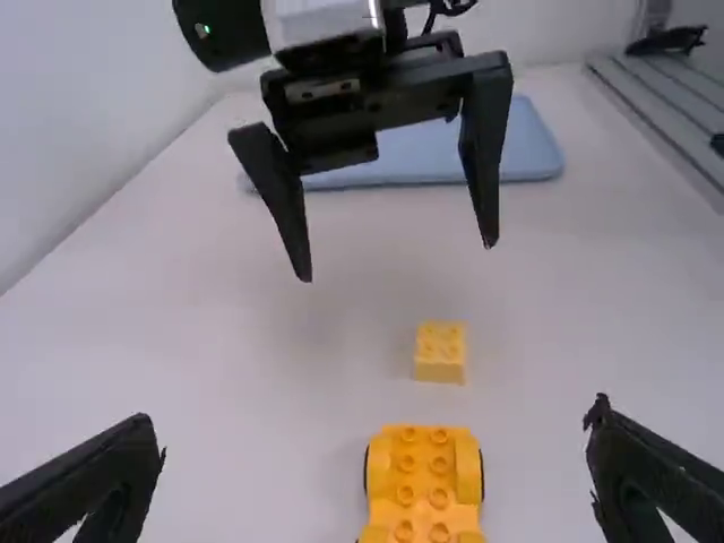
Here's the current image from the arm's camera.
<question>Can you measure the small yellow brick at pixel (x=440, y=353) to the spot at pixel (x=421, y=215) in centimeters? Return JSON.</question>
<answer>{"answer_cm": 20.4}</answer>
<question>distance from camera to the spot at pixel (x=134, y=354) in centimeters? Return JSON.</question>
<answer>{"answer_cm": 33.8}</answer>
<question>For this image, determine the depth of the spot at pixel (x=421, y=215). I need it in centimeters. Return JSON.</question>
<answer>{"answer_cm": 45.5}</answer>
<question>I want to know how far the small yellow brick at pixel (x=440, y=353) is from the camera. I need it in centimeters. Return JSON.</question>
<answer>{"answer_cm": 28.5}</answer>
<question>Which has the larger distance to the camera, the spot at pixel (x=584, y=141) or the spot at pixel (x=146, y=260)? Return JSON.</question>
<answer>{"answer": "spot at pixel (x=584, y=141)"}</answer>
